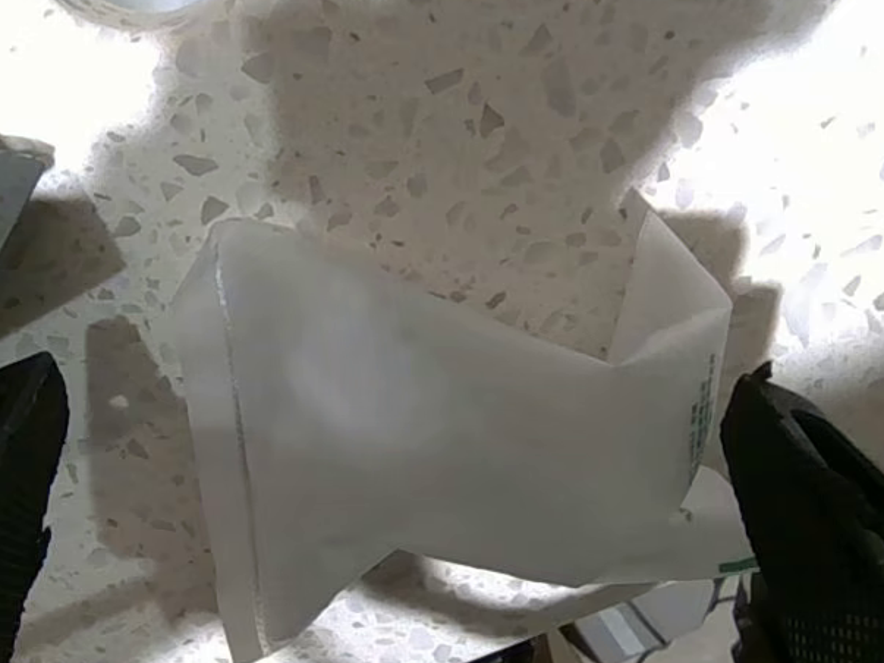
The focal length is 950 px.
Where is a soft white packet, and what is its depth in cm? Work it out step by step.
Pixel: (434, 449)
Edges: (196, 451), (723, 359)
Size in pixels = sqrt((723 - 196)^2 + (451 - 359)^2) = 535 px
True size: about 8.4 cm
Depth = focal length * true size / size in pixels = 950 * 8.4 / 535 = 14.9 cm
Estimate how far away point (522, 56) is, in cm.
12.7
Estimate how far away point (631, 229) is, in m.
0.14
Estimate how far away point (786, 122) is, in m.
0.13
